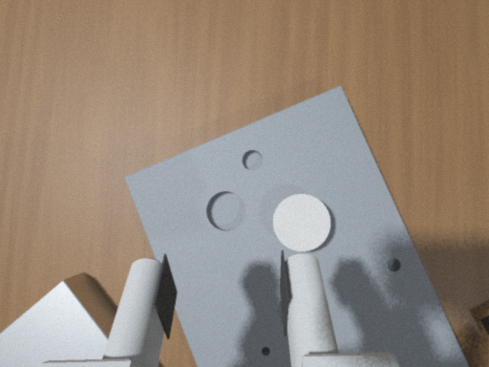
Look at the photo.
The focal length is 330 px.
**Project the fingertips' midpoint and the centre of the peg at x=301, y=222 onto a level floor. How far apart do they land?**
~3.7 cm

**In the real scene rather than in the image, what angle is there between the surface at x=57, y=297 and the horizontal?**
~0°

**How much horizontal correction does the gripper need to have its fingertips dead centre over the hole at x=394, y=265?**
~8.6 cm

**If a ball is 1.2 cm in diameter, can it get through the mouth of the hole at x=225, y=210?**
Yes

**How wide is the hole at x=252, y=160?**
~1.2 cm

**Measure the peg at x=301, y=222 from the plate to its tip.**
~1.1 cm

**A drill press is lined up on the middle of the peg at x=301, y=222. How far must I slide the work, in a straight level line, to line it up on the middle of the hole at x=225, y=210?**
~4.2 cm

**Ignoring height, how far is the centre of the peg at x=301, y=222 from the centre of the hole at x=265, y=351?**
~7.4 cm

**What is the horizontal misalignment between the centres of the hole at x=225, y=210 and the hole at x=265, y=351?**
~8.0 cm

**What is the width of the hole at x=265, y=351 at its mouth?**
~0.5 cm

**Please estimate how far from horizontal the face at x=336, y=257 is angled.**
~0°

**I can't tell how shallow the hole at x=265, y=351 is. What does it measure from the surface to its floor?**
~0.4 cm

